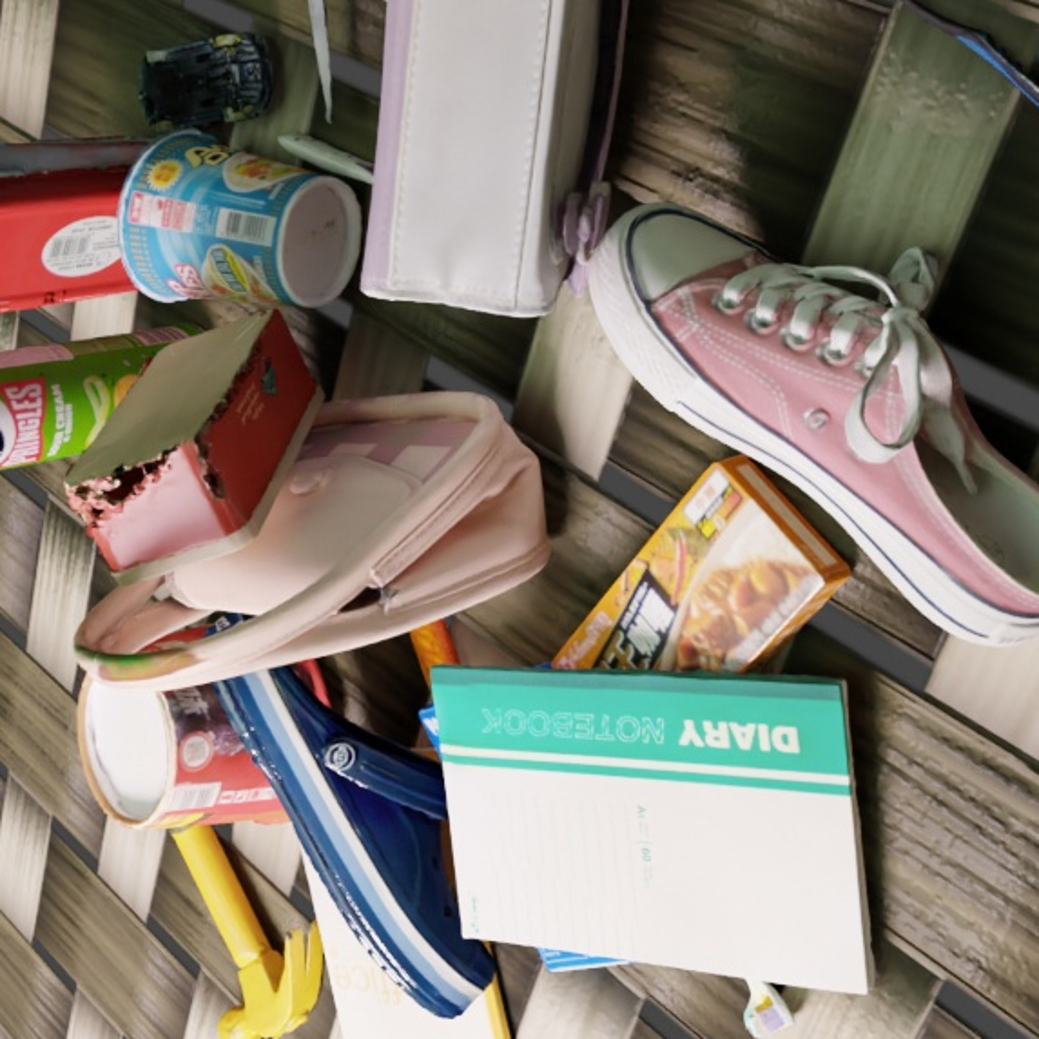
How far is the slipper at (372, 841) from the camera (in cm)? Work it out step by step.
Edges: (274, 666), (467, 1013)
Actual size parallel to the image plane ~ 22.0 cm
Size in pixels = sqrt((467 - 274)**2 + (1013 - 666)**2) = 397 px
Focal length ~ 1660 px
Distance = focal length * actual size / size in pixels = 1660 * 22.0 / 397 = 92.0 cm
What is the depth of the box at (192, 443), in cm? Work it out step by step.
Edges: (291, 332), (110, 569)
Actual size parallel to the image plane ~ 15.3 cm
Size in pixels = sqrt((291 - 110)**2 + (569 - 332)**2) = 298 px
Distance = focal length * actual size / size in pixels = 1660 * 15.3 / 298 = 85.2 cm
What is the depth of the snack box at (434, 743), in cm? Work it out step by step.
Edges: (536, 665), (612, 965)
Actual size parallel to the image plane ~ 16.0 cm
Size in pixels = sqrt((612 - 536)**2 + (965 - 665)**2) = 309 px
Distance = focal length * actual size / size in pixels = 1660 * 16.0 / 309 = 86.0 cm
